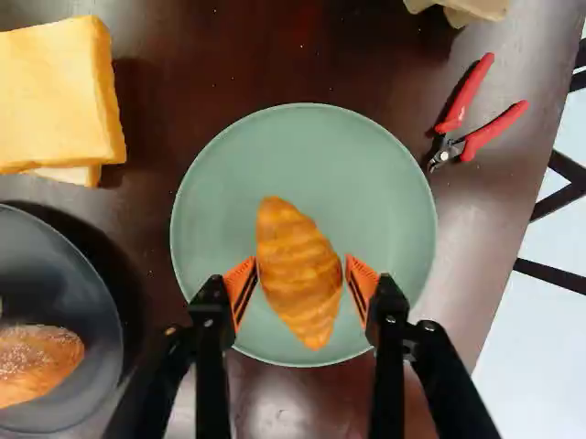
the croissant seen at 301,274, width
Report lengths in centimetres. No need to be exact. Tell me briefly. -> Edge to edge, the croissant seen at 301,274 spans 6 cm.
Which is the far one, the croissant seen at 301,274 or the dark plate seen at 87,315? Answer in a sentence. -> In this photo, of the croissant seen at 301,274 and the dark plate seen at 87,315, the more distant one is the dark plate.
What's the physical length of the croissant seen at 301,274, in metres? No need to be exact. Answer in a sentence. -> In the real world, the longest dimension of the croissant seen at 301,274 is about 0.11 m.
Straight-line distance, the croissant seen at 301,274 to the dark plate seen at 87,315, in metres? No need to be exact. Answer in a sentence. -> The dark plate seen at 87,315 lies at a distance from the croissant seen at 301,274 of about 0.24 m.
